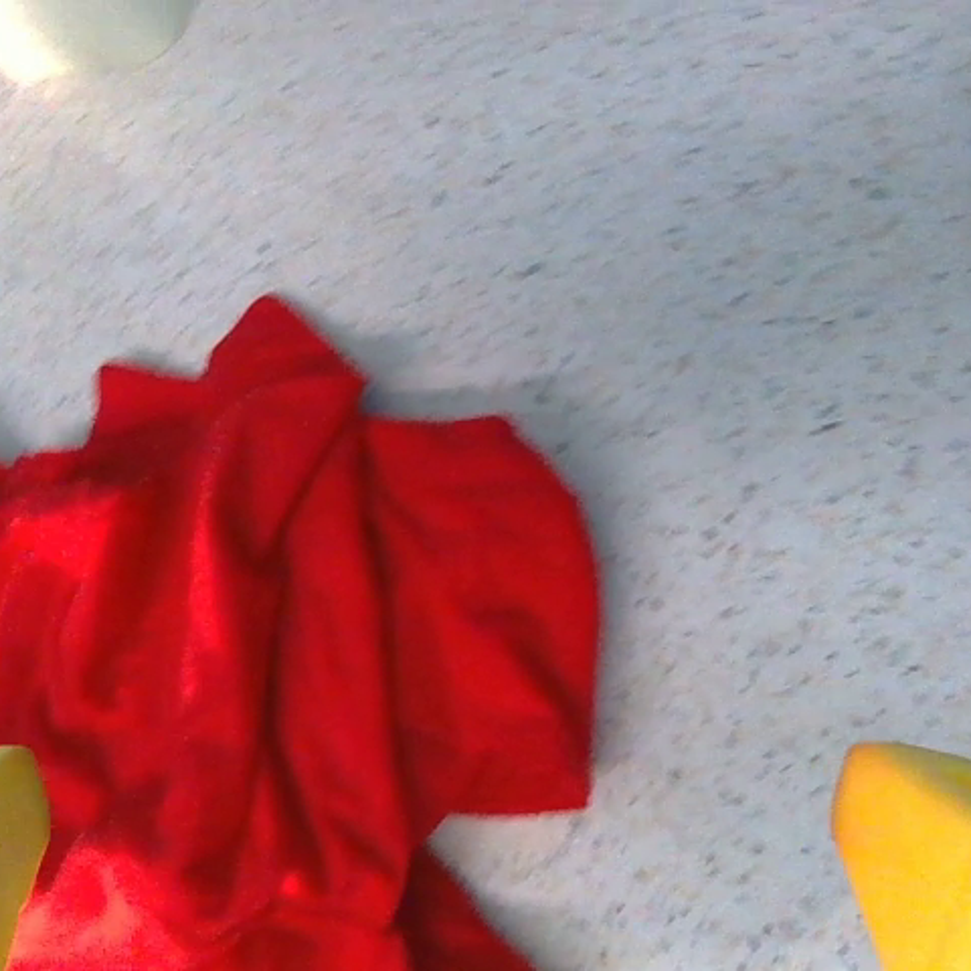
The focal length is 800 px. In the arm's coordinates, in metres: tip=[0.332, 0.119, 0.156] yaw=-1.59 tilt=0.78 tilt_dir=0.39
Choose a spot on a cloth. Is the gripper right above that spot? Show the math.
Cloth: pixel (282, 628)
Where the gripper would land: (623, 730)
Error right in the image ≈ -0.084 m
Error up in the image ≈ 0.028 m
Image right, in the arm's axes = (cos(yaw), sin(yaw)) = (cos(-1.59), sin(-1.59)) = (-0.019, -1.000)
Image up, in the arm's axes = (-sin(yaw), cos(yaw)) = (1.000, -0.019)
Move = error right × image right + error up × image up = -0.084 × (-0.019, -1.000) + 0.028 × (1.000, -0.019) = (0.030, 0.083) m
Target = tip + move = (0.332, 0.119) + (0.030, 0.083) = (0.362, 0.202) m
Length of the move = √(0.030² + 0.083²) = 0.088 m
Lined up (within 0.02 m)? 0.088 ≥ 0.02, so no
